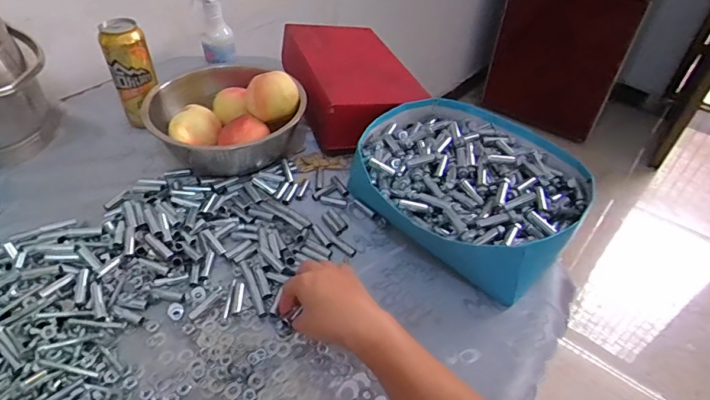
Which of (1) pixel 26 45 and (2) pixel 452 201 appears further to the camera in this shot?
(1) pixel 26 45

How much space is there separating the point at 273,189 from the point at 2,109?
408 mm

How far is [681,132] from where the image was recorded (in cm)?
230.0

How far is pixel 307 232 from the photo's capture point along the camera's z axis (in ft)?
1.97

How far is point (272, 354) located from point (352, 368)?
0.09 meters

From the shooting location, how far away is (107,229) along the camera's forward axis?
546mm

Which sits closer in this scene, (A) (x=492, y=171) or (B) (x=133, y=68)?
(A) (x=492, y=171)

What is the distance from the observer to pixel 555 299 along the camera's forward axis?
1.765ft

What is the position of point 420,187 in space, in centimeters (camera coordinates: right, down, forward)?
(8.5, -1.6, 57.2)

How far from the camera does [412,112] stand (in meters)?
0.69

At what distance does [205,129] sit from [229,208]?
0.440ft

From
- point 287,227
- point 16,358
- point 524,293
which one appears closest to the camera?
point 16,358

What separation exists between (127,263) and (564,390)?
46.58 inches

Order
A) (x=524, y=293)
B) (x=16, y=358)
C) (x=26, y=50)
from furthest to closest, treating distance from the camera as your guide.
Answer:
1. (x=26, y=50)
2. (x=524, y=293)
3. (x=16, y=358)

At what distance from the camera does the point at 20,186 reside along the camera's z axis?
25.44 inches

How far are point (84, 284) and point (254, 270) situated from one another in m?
0.19

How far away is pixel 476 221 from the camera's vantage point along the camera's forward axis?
0.53 meters

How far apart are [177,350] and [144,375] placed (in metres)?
0.04

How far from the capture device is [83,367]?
0.45m

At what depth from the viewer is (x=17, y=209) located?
2.009 ft

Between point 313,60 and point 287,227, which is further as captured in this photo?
point 313,60

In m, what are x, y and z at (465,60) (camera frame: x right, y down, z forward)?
(0.525, -0.662, 2.097)

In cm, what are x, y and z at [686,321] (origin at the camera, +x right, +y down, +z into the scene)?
(104.2, 38.2, 139.3)
